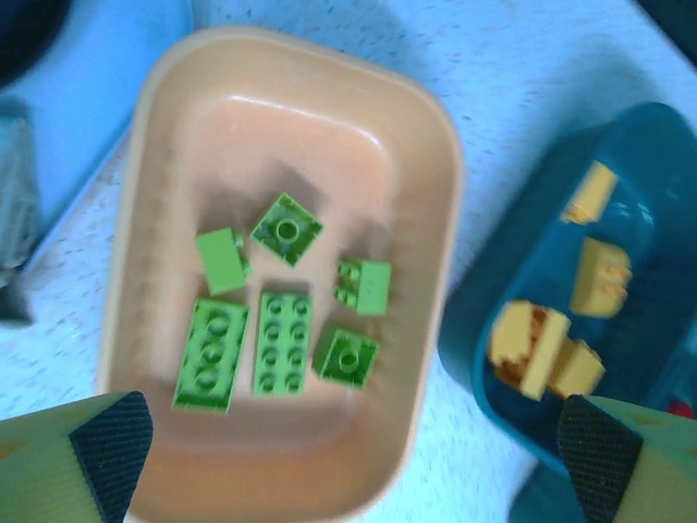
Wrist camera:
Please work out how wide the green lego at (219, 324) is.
30 millimeters

